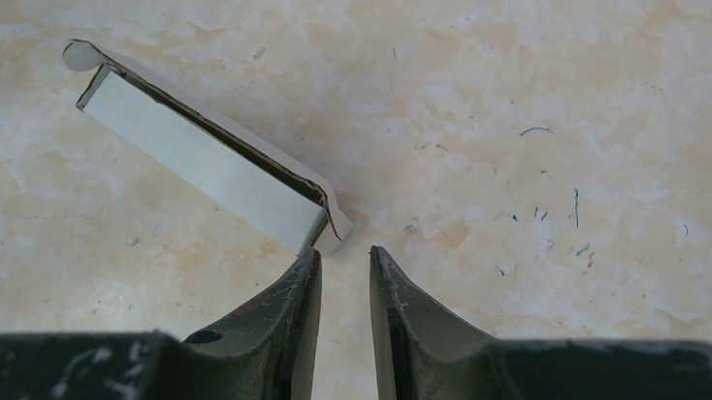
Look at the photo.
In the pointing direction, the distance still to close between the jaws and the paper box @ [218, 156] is 2.0 in.
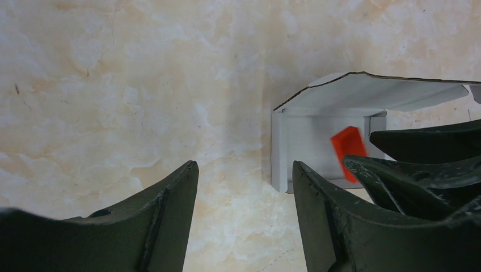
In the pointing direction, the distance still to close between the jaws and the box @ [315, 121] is 4.3 in.
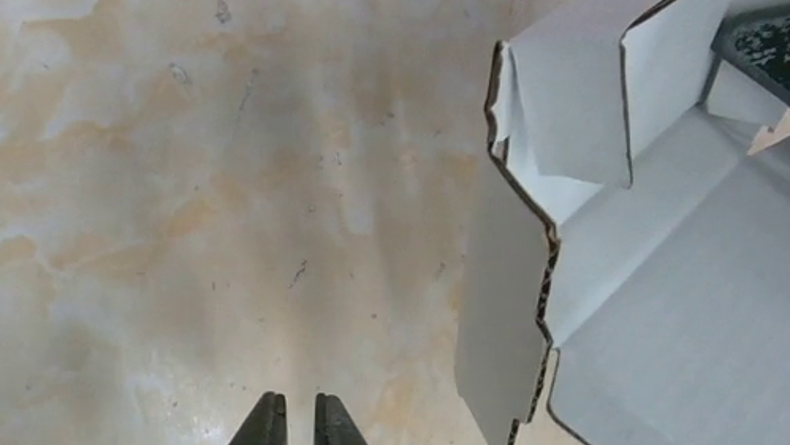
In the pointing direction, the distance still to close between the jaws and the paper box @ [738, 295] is 2.0 in.
